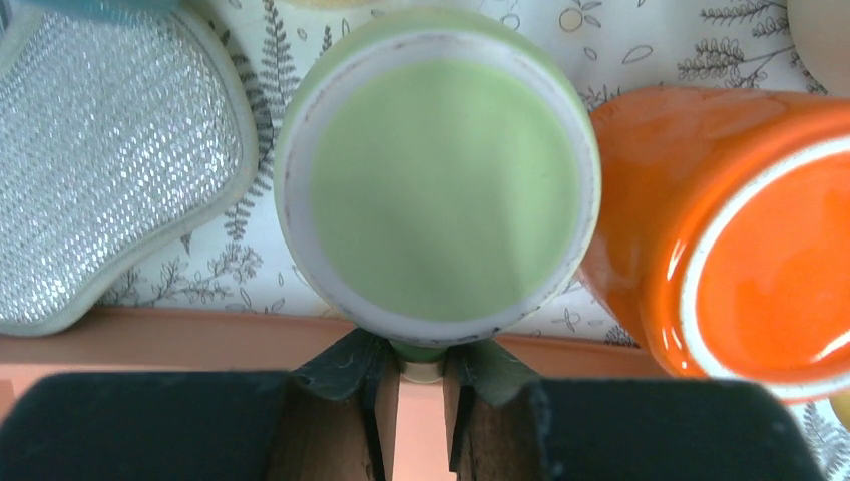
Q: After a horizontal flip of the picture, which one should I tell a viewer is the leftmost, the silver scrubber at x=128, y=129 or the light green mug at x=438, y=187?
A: the light green mug
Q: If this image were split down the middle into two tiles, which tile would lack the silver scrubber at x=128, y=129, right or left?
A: right
